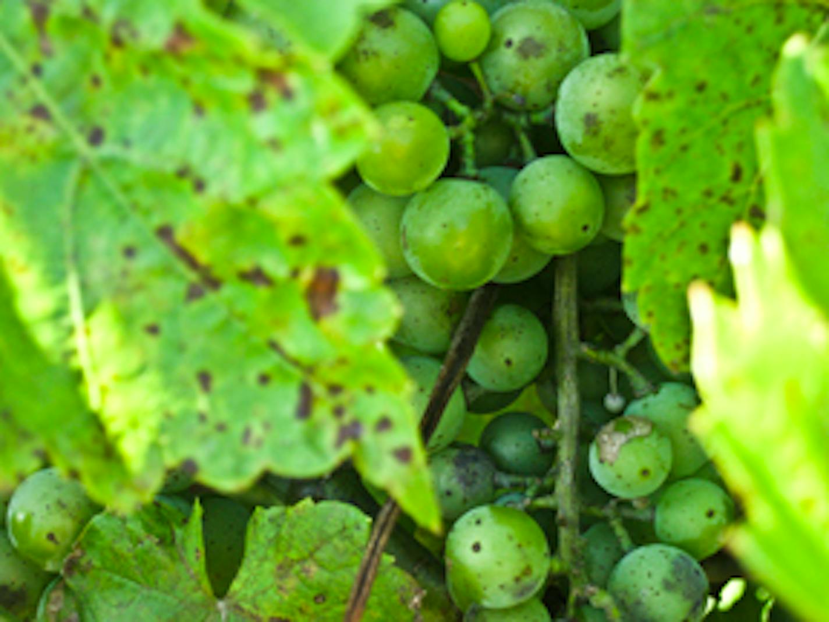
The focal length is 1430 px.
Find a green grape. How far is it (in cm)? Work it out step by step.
Location: (599, 113)
Endpoints: (599, 54), (602, 172)
Size in pixels = √((602 − 599)² + (172 − 54)²) = 118 px
Actual size ≈ 1.5 cm
Distance = focal length × actual size / size in pixels = 1430 × 1.5 / 118 = 18.2 cm
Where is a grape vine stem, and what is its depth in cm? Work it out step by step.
Location: (568, 421)
Endpoints: (565, 257), (570, 615)
Size in pixels = √((570 − 565)² + (615 − 257)²) = 358 px
Actual size ≈ 5.0 cm
Distance = focal length × actual size / size in pixels = 1430 × 5.0 / 358 = 20.0 cm
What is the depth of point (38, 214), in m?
0.147
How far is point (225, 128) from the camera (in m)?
0.138
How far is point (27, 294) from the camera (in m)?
0.148
